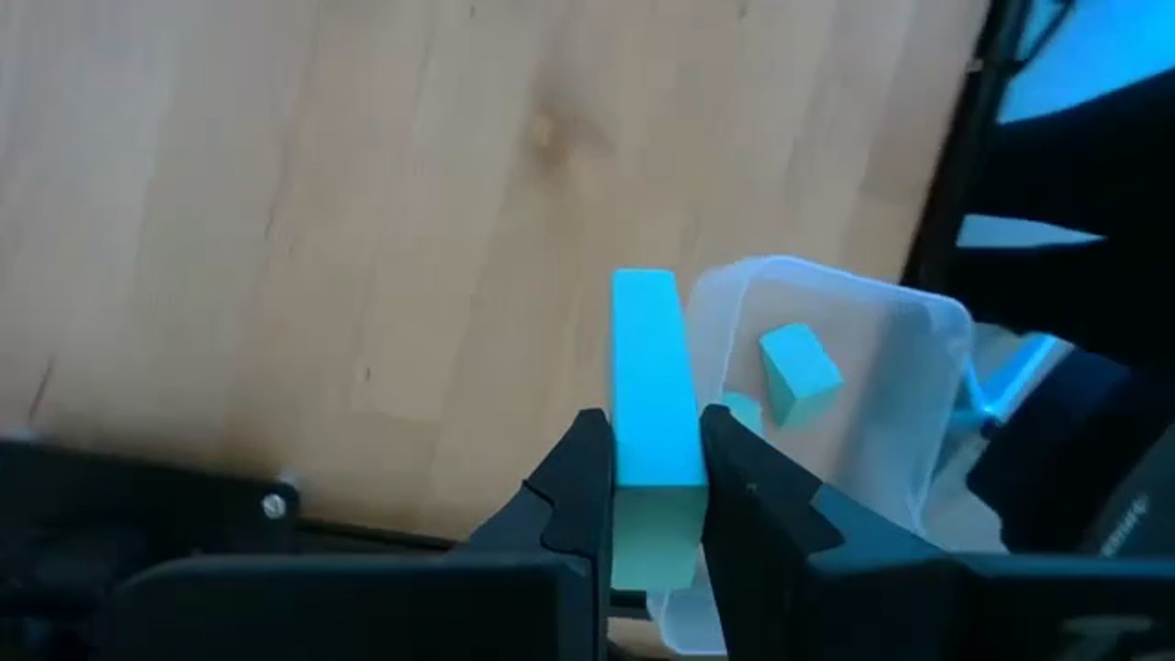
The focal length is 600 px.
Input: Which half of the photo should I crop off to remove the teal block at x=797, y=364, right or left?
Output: Right.
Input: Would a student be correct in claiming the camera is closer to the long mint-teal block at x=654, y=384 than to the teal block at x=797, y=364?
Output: Yes.
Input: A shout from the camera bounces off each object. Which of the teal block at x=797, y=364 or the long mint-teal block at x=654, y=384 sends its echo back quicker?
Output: The long mint-teal block.
